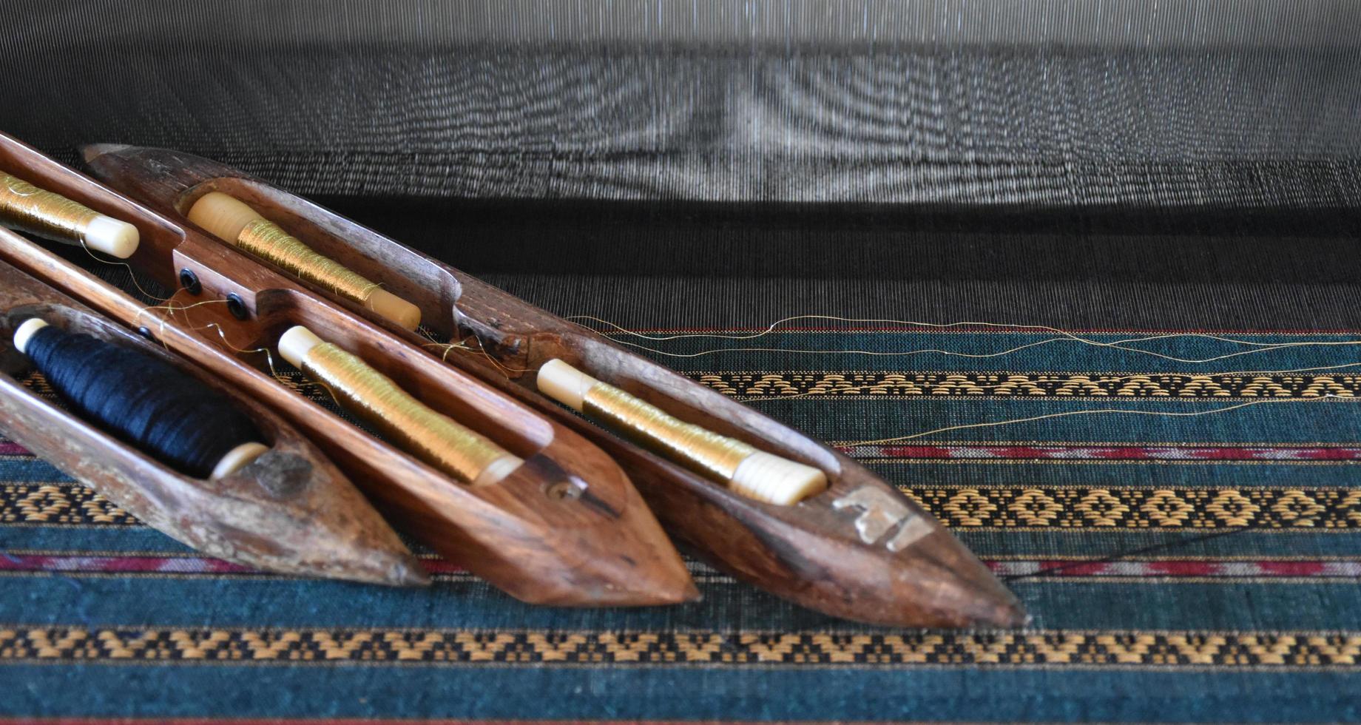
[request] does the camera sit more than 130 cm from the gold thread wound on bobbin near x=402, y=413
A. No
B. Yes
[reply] A
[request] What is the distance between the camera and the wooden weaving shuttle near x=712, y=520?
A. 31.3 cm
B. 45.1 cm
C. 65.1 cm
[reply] C
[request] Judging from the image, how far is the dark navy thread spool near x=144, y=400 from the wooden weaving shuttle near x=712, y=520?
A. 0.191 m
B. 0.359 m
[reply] A
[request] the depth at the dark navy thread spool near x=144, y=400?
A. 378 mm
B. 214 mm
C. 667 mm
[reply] C
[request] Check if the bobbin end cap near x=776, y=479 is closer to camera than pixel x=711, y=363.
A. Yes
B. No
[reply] A
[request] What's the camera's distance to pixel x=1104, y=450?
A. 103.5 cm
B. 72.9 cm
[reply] B
